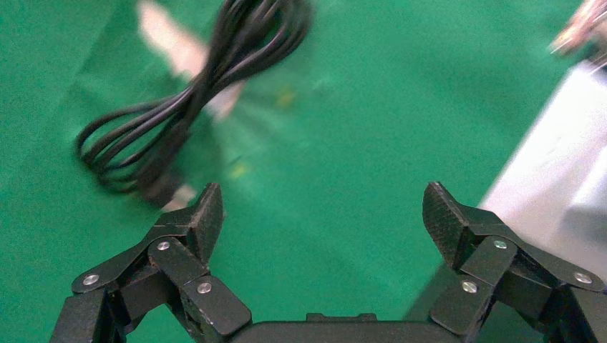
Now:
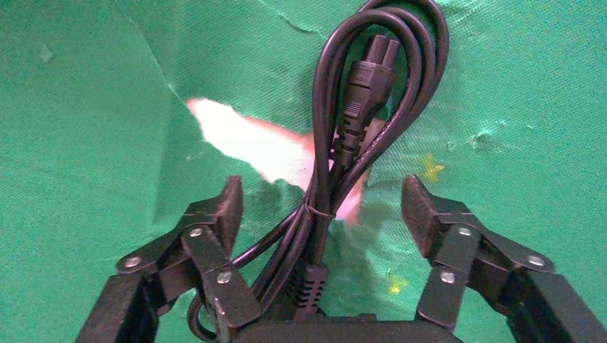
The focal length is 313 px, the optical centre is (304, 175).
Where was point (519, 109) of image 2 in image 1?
[346, 75]
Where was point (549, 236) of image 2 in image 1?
[349, 165]
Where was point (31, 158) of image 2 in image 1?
out of view
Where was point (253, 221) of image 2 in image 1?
[156, 94]
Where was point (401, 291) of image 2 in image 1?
[245, 173]
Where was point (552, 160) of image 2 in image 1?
[360, 114]
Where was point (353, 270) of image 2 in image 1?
[211, 152]
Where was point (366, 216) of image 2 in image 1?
[235, 113]
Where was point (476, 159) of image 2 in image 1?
[314, 98]
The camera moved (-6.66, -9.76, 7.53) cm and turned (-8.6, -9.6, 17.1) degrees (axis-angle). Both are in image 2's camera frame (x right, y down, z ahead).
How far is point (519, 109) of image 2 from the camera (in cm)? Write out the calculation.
In image 1: (346, 75)
Lens distortion: small
Without the rotation = (346, 75) rotated by (8.6, 9.6, -17.1) degrees = (363, 0)
Parallax in x = 363 - 519 = -156 px
Pixels from centre = 363 - 304 = 59 px
Depth = (focal length · move right - pixels from centre · move ahead) / parallax = (313 · (-6.66) - 59 · 7.53) / (-156) = (-2084.58 - 444.27) / (-156) = -2528.85 / (-156) = 16.2 cm
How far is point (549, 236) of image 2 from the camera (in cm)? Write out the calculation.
In image 1: (349, 165)
Lens distortion: small
Without the rotation = (349, 165) rotated by (8.6, 9.6, -17.1) degrees = (393, 95)
Parallax in x = 393 - 549 = -156 px
Pixels from centre = 393 - 304 = 89 px
Depth = (focal length · move right - pixels from centre · move ahead) / parallax = (313 · (-6.66) - 89 · 7.53) / (-156) = (-2084.58 - 670.17) / (-156) = -2754.75 / (-156) = 17.7 cm
